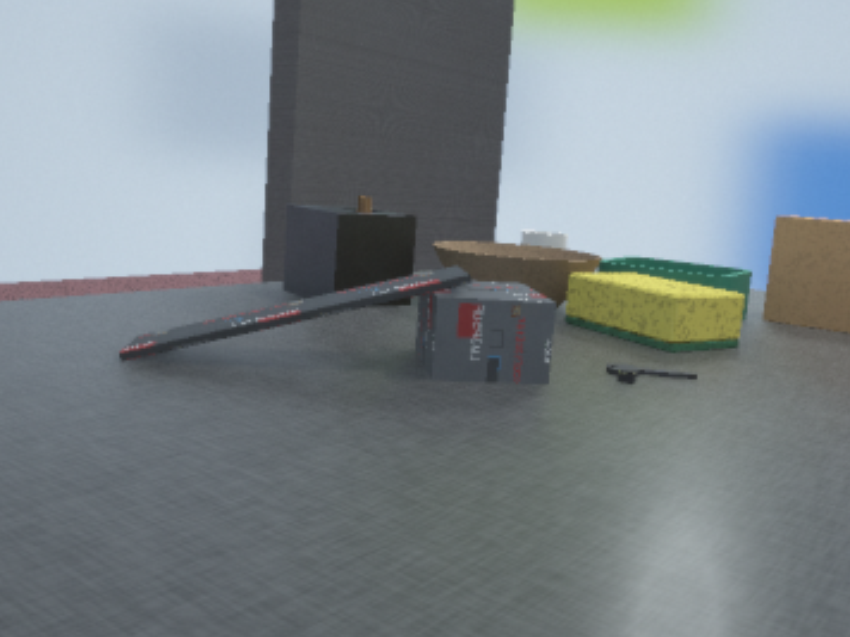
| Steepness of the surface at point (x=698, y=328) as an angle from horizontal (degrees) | 88 deg |
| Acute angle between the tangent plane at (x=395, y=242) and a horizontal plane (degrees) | 90 deg |
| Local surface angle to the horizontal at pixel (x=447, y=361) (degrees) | 90 deg |
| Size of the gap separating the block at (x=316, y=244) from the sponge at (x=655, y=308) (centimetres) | 12.5 cm |
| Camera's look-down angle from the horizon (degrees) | 10 deg |
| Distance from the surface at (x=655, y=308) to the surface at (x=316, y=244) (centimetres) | 26.4 cm |
